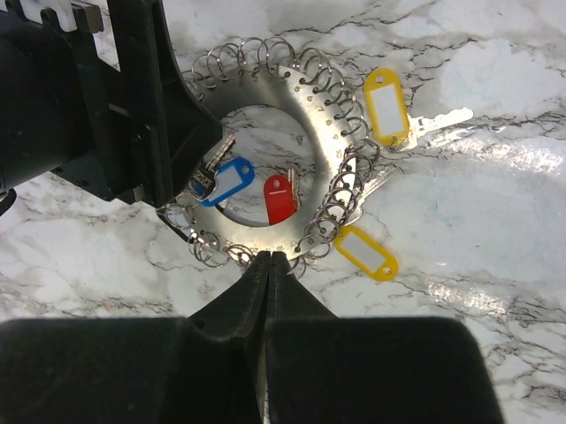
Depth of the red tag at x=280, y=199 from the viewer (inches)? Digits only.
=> 9.7
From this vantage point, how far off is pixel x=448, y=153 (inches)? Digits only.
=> 8.4
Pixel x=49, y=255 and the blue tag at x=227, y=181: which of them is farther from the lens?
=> pixel x=49, y=255
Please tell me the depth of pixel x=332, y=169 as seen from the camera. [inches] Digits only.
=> 9.3
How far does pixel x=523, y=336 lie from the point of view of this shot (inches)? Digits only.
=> 8.5
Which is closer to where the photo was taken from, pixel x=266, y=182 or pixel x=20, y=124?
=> pixel x=20, y=124
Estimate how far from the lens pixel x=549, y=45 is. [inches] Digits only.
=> 7.5
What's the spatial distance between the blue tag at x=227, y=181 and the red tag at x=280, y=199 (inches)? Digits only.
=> 1.7
